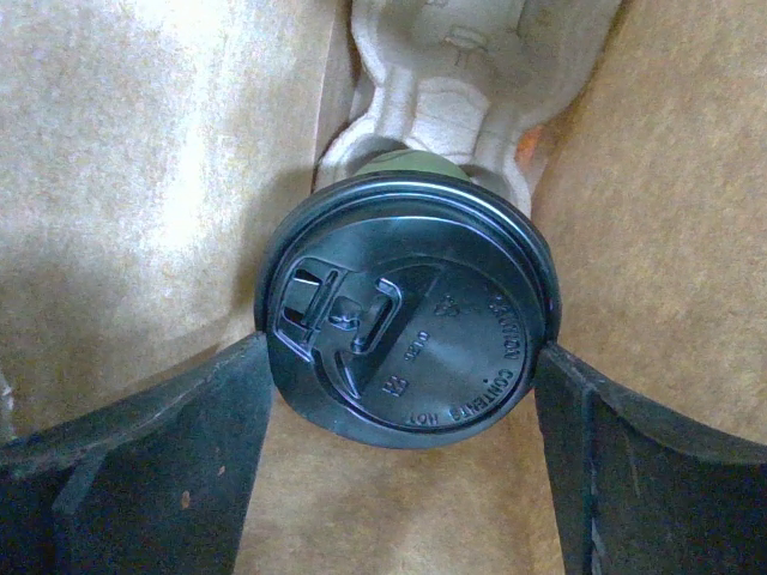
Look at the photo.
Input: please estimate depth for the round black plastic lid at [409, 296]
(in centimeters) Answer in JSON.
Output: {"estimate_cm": 14.1}
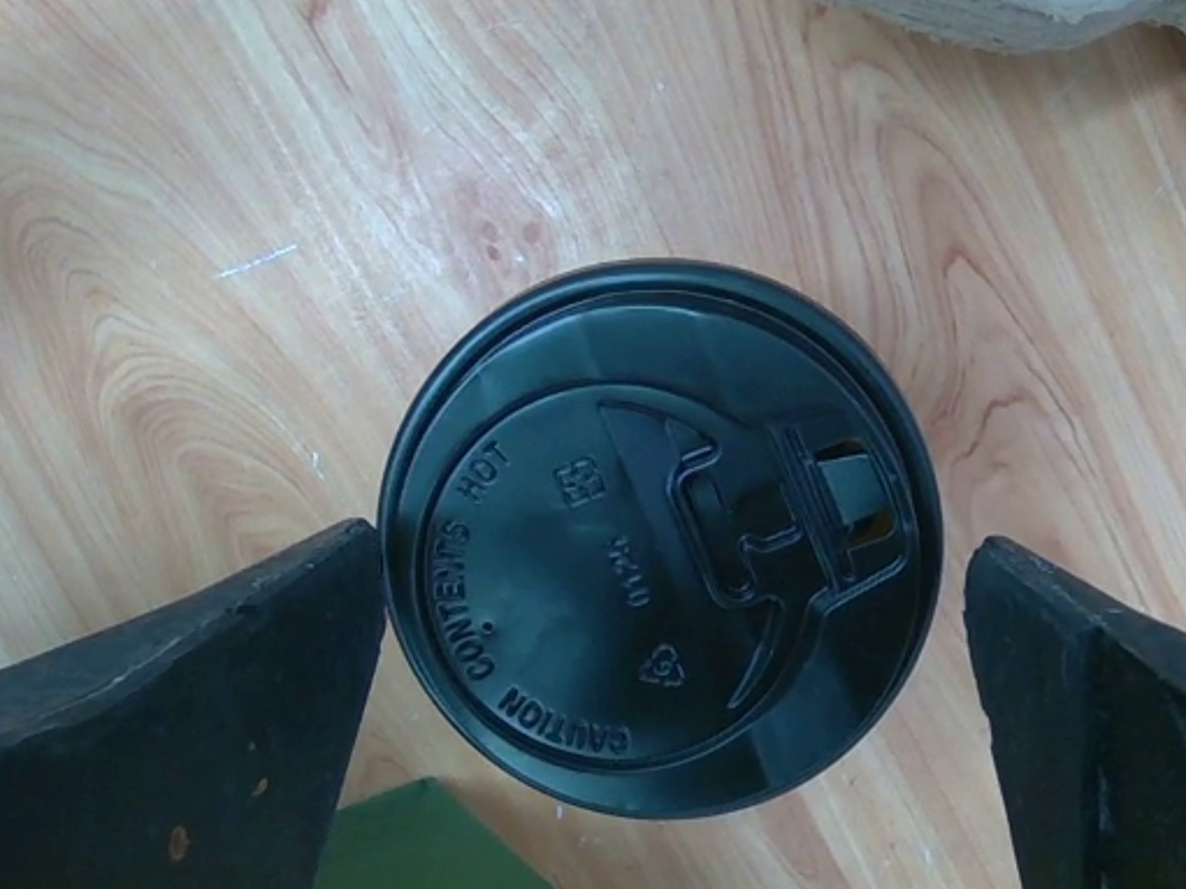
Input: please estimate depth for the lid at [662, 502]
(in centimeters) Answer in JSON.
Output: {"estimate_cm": 12.9}
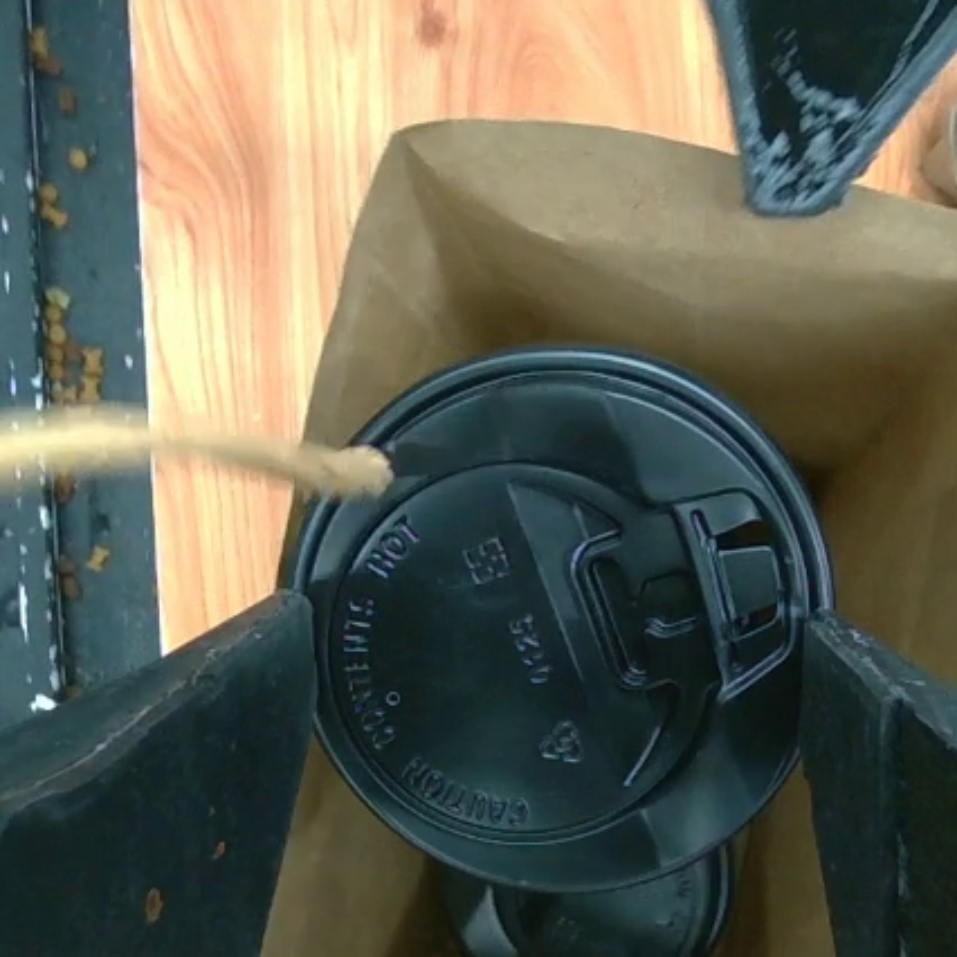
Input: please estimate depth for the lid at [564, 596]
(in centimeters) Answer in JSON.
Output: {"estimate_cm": 14.3}
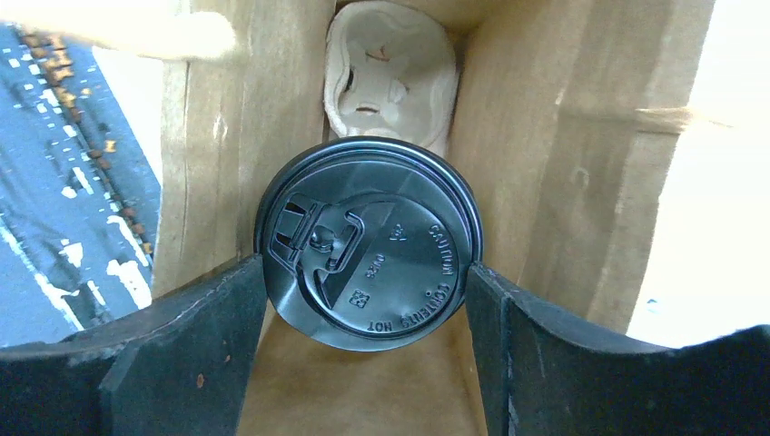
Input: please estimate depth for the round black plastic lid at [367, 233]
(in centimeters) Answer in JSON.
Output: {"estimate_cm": 14.0}
